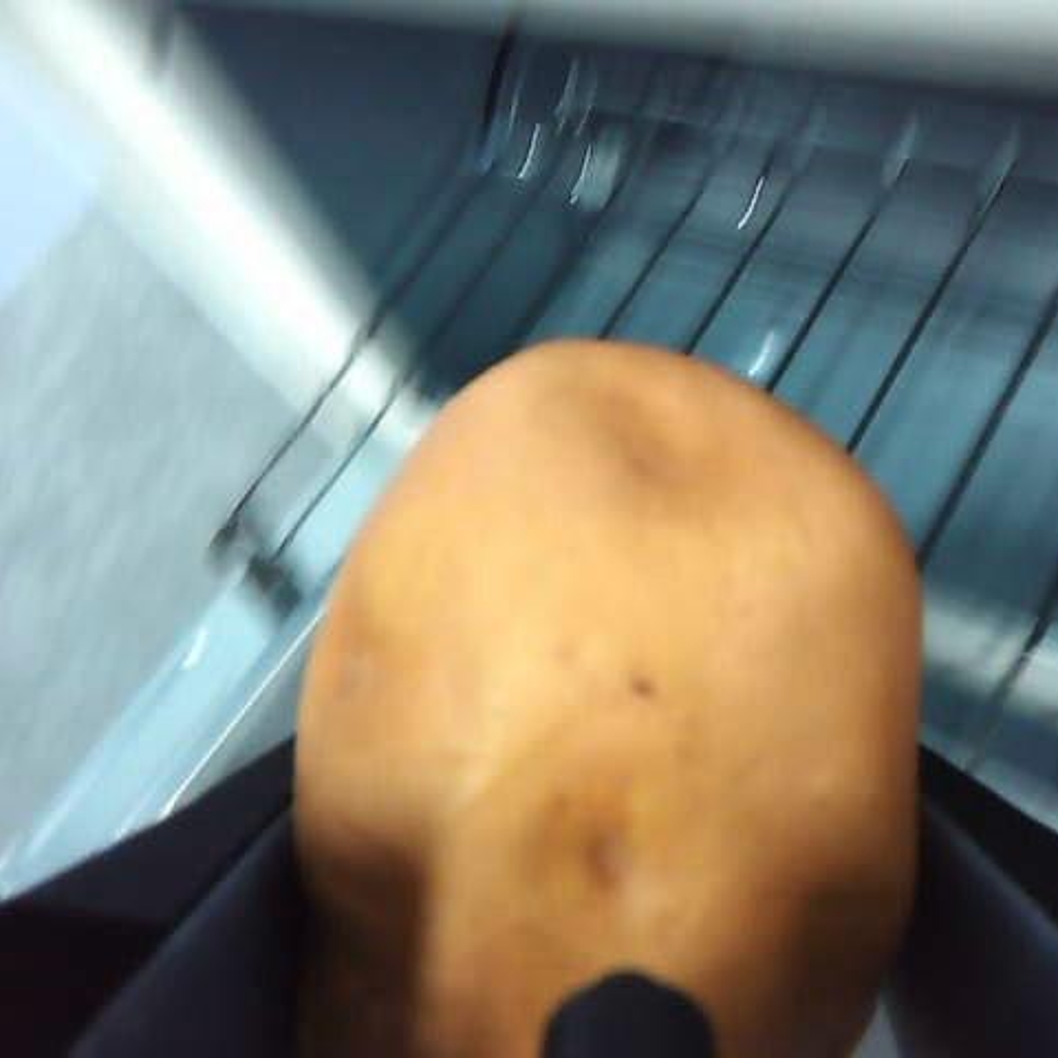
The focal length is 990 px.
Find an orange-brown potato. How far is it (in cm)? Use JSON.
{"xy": [613, 688], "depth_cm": 7.4}
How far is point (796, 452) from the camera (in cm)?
8.9
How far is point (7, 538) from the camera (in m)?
0.397
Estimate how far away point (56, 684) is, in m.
0.350
